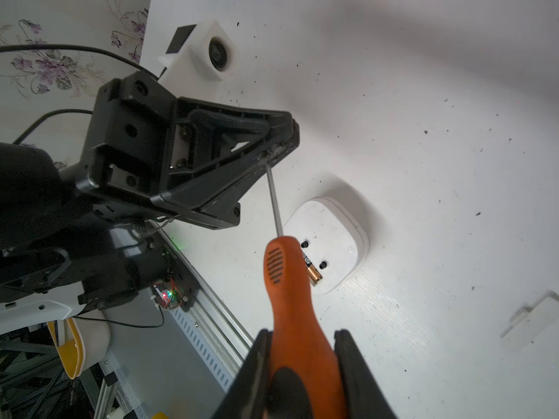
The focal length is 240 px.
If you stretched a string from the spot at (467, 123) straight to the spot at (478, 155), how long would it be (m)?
0.029 m

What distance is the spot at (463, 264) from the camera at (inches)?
8.3 in

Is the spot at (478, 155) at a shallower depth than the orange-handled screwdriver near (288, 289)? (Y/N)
N

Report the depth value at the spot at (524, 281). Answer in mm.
185 mm

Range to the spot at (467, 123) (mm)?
199 mm

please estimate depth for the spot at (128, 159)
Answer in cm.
13.6 cm

